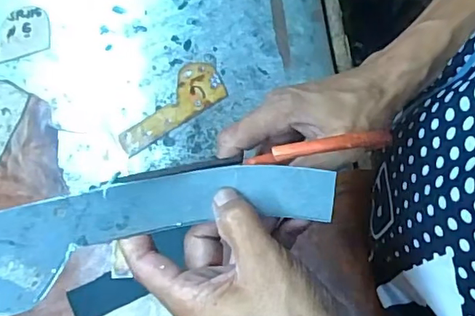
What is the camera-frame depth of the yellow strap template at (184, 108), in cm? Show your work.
Edge pixels: (119, 141), (219, 75)
True span parallel to the image plane ≈ 12.2 cm
Span in the image = √((219 - 119)² + (141 - 75)²) = 120 px
Focal length ≈ 510 px
Distance from the camera = focal length × true span / span in the image = 510 × 12.2 / 120 = 51.9 cm
